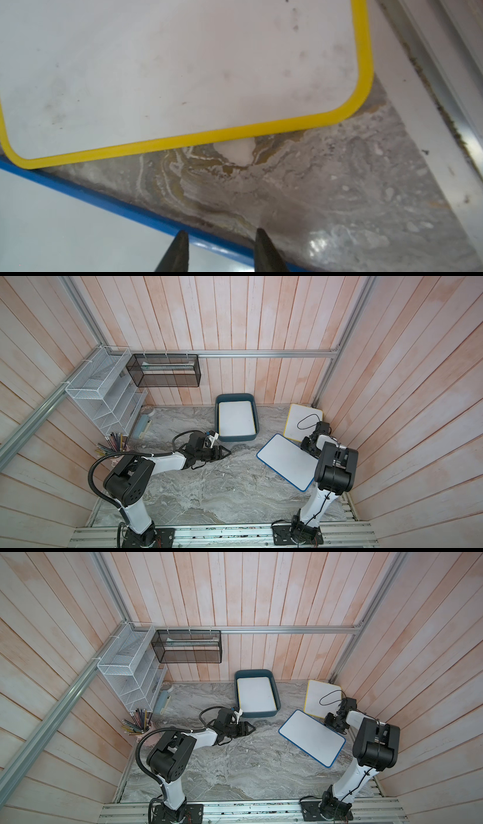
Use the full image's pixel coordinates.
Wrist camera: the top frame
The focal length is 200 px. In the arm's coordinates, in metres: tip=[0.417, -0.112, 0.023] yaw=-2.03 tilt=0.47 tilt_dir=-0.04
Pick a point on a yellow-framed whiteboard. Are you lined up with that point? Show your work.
Yellow-framed whiteboard: at (167, 47)
Going straight down, the gripper lands at: (228, 228)
Gap right in the image ≈ -0.031 m
Gap up in the image ≈ 0.090 m
Image right, in the arm's axes = (cos(yaw), sin(yaw)) = (cos(-2.03), sin(-2.03)) = (-0.443, -0.896)
Image up, in the arm's axes = (-sin(yaw), cos(yaw)) = (0.896, -0.443)
Move = gap right × image right + gap up × image up = -0.031 × (-0.443, -0.896) + 0.090 × (0.896, -0.443) = (0.094, -0.012) m
New position = tip + move = (0.417, -0.112) + (0.094, -0.012) = (0.511, -0.124) m
Distance to move = √(0.094² + (-0.012)²) = 0.095 m
Lined up (within 0.02 m)? 0.095 ≥ 0.02, so no
